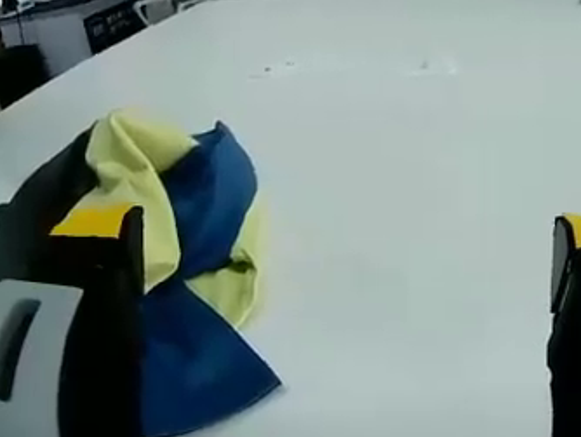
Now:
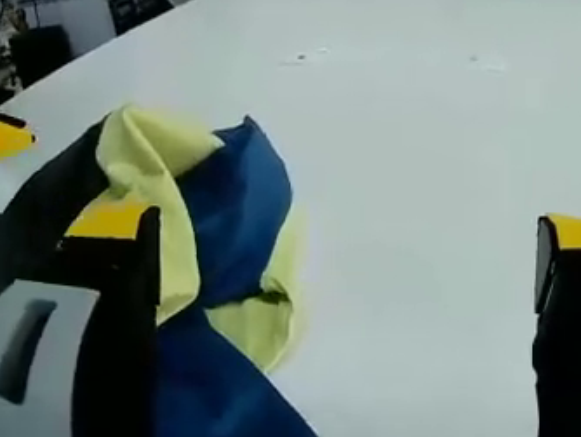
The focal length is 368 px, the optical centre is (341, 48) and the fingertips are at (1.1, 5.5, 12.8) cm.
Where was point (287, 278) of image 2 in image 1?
[253, 249]
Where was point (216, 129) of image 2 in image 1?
[192, 133]
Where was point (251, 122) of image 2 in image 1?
[222, 127]
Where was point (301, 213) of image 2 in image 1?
[265, 199]
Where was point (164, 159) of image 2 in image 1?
[148, 156]
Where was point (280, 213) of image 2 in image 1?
[247, 198]
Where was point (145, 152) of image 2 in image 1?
[130, 151]
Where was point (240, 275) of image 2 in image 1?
[213, 250]
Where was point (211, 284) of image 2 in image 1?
[188, 258]
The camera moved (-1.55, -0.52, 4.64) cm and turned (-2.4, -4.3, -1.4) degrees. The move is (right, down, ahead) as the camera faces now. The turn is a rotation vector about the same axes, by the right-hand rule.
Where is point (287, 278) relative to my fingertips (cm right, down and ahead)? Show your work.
Same point in image 1: (253, 249)
Lens distortion: too large to triangulate
Depth by eye ≈ 17.9 cm
Right of the camera ≈ -3.1 cm
Down from the camera ≈ 13.1 cm
From the fingertips = (right, down, depth) − fingertips = (-3.1, 13.1, 17.9) − (1.1, 5.5, 12.8) = (-4.2, 7.6, 5.1) cm
Between the fingers? no
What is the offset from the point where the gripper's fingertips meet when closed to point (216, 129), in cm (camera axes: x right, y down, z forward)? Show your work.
Same point in image 1: (192, 133)
Lens distortion: too large to triangulate
Depth by eye ≈ 34.9 cm
Right of the camera ≈ -12.5 cm
Down from the camera ≈ 8.2 cm
From the fingertips = (right, down, depth) − fingertips = (-12.5, 8.2, 34.9) − (1.1, 5.5, 12.8) = (-13.6, 2.7, 22.1) cm
Between the fingers? no
